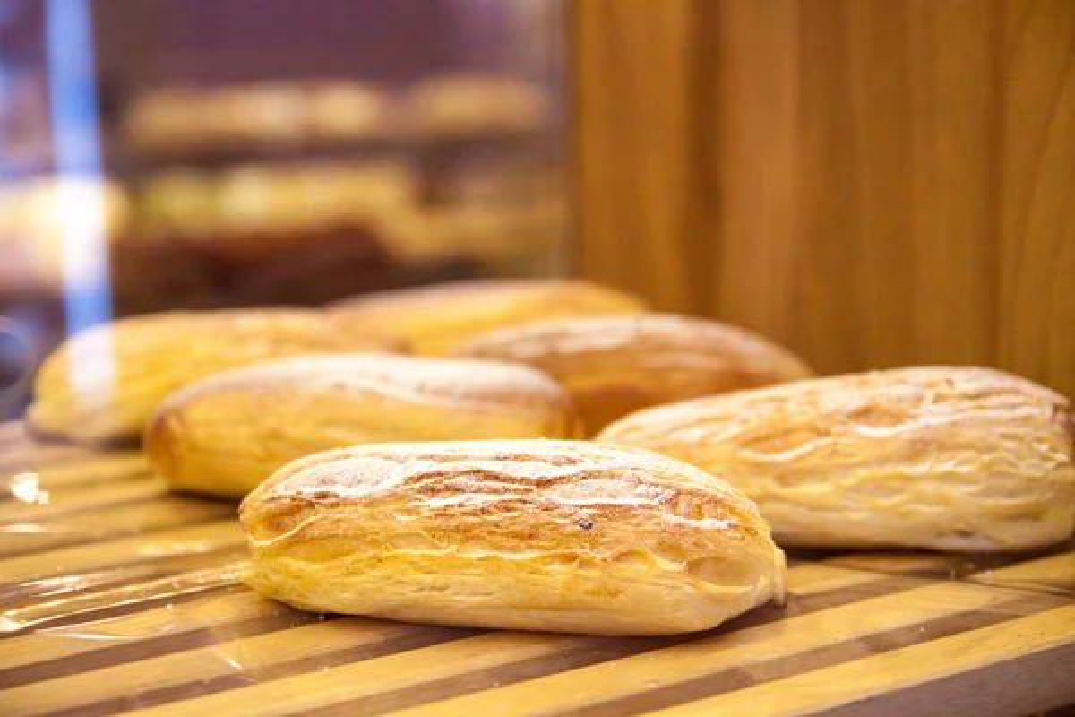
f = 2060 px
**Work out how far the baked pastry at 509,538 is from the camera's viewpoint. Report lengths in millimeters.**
Its depth is about 529 millimeters.

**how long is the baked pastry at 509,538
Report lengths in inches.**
Somewhere around 5.5 inches.

